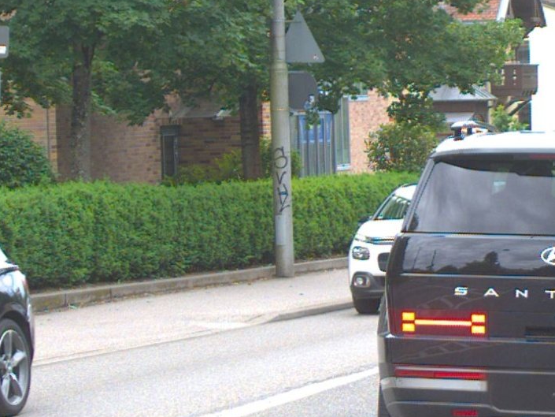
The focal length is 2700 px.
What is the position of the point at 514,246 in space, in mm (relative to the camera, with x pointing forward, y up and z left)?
(12162, -169, -1066)

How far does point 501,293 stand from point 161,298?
21550mm

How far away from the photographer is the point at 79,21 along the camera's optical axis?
35.6 metres

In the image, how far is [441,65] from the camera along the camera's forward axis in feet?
167

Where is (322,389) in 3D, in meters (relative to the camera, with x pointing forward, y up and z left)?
(18.64, -1.24, -0.31)

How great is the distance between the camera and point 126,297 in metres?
32.7

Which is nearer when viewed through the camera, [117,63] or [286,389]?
[286,389]

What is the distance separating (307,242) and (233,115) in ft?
57.5

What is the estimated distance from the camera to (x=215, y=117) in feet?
192

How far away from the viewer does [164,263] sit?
35.2 metres

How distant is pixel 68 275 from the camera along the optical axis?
104 ft

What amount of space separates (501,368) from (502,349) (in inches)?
3.4

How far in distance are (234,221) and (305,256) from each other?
1740mm

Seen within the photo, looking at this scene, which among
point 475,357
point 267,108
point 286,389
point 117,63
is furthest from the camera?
point 267,108

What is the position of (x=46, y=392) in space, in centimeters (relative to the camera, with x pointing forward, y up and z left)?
(1712, -117, 147)

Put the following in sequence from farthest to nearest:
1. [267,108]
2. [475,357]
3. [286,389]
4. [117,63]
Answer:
[267,108], [117,63], [286,389], [475,357]

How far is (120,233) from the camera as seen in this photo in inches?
1317

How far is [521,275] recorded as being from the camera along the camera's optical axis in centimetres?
1205

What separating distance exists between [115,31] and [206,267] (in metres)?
3.60

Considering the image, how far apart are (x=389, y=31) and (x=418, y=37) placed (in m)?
1.97

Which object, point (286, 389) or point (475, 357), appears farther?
point (286, 389)

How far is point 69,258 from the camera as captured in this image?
31.7 meters
